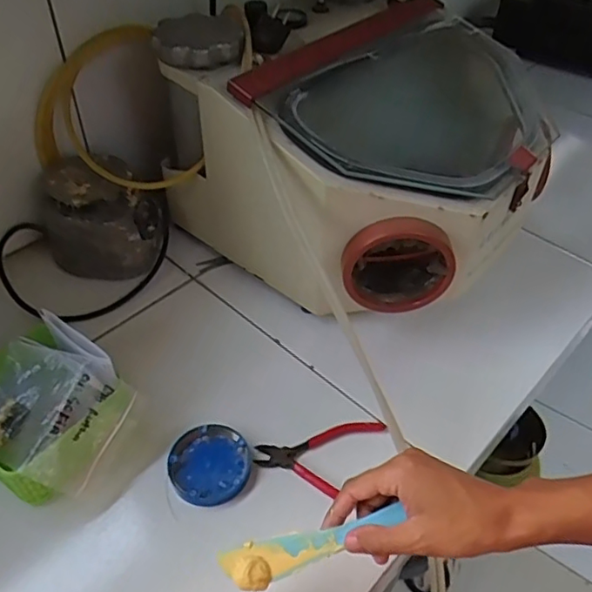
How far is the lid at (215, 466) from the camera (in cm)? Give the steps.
Edges: (167, 465), (252, 465)
Physical span ~ 8.3 cm
Span in pixels = 252 - 167 = 85 px
Focal length ~ 570 px
Depth = focal length * physical span / span in pixels = 570 * 8.3 / 85 = 55.7 cm
